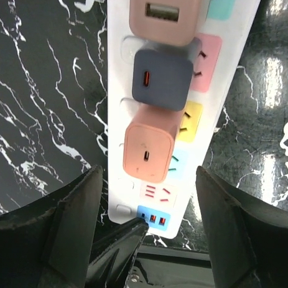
How long is a straight line from the fingertips to the salmon plug at (149, 148)? Round it. Spell it out.

Two centimetres.

Quick sanity check: is the pink plug at (167, 15) closer than 20 centimetres to the end effector tips? Yes or no?

Yes.

How far into the scene is the dark grey plug at (161, 79), counting from the camera? Round it. Spell it out.

Twelve centimetres.

